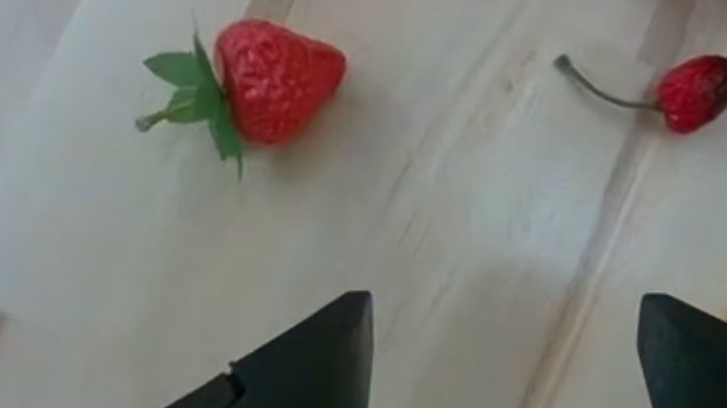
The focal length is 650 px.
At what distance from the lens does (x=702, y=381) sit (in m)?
0.079

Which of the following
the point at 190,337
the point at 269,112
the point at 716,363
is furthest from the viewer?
the point at 190,337

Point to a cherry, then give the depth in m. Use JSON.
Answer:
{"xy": [694, 90], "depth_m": 0.164}

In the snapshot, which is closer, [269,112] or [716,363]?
[716,363]

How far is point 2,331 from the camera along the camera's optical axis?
0.193 metres

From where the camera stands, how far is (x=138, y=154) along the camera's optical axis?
0.632 ft

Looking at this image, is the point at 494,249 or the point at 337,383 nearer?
the point at 337,383

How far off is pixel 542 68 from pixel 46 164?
0.473 ft

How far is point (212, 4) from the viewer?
194 mm

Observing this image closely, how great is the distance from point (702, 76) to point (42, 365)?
0.651 ft

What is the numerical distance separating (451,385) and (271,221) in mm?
69

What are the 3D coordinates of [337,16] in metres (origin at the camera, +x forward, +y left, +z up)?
(0.190, 0.007, 0.054)

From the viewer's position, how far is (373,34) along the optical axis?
18.9 centimetres

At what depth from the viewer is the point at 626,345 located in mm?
177

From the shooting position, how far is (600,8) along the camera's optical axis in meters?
0.183

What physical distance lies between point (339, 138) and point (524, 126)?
54mm

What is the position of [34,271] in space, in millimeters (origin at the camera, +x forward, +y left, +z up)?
(193, 91, -19)

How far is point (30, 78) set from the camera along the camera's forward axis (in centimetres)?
19.7
